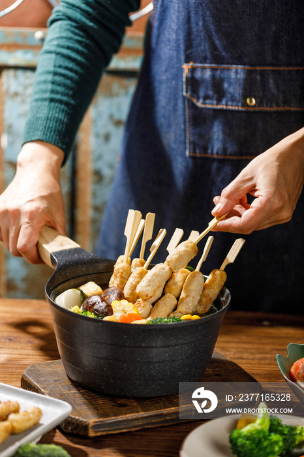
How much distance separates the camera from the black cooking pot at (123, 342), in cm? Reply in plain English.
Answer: Along the camera's viewing axis, the black cooking pot at (123, 342) is 60.2 cm out.
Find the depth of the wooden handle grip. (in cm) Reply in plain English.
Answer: The wooden handle grip appears at a camera distance of 81.2 cm.
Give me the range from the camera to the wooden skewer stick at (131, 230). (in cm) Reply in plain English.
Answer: The camera is separated from the wooden skewer stick at (131, 230) by 75.8 cm.
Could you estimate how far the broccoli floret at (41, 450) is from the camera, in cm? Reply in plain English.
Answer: The broccoli floret at (41, 450) has a depth from the camera of 52.9 cm.
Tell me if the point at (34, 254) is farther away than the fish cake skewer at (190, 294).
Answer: Yes
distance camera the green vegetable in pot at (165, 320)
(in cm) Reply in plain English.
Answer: Measured from the camera, the green vegetable in pot at (165, 320) is 63.4 cm away.
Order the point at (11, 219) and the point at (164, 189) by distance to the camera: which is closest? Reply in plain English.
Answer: Of the point at (11, 219) and the point at (164, 189), the lower depth value goes to the point at (11, 219).
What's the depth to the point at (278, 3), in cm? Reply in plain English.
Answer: The point at (278, 3) is at a depth of 91.4 cm.
